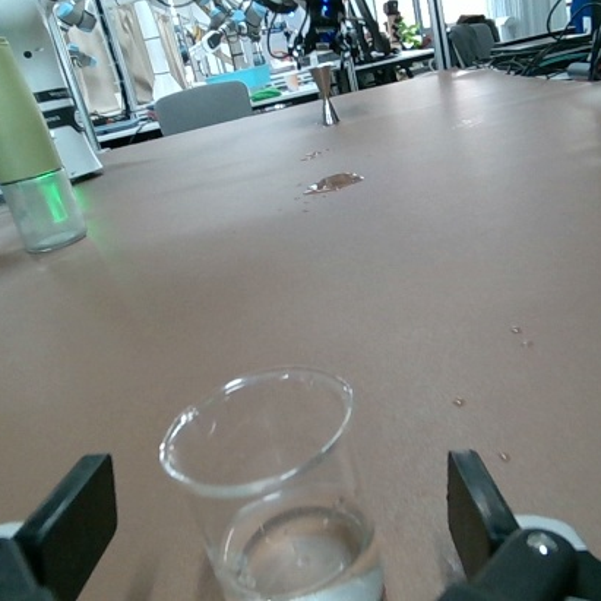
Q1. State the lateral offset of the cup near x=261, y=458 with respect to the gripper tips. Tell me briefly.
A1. Roughly 0.5 inches left for the cup near x=261, y=458.

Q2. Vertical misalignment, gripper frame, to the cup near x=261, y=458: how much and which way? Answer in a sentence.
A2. Move 1.2 inches down.

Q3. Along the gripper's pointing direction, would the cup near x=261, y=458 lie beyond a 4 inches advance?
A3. No.

